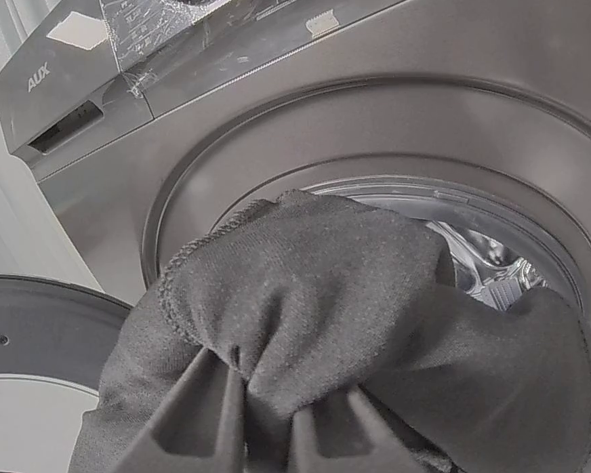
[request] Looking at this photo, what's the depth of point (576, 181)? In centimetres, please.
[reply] Roughly 17.9 centimetres from the viewpoint.
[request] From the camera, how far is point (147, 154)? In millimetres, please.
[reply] Its depth is about 246 millimetres.
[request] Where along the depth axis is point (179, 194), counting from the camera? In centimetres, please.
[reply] I'd say 26.9 centimetres.
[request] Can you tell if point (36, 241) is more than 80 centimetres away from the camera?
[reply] Yes.
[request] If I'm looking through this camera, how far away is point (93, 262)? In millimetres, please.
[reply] 363 millimetres.
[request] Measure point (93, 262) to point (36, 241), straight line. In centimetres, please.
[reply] It comes to 158.6 centimetres.
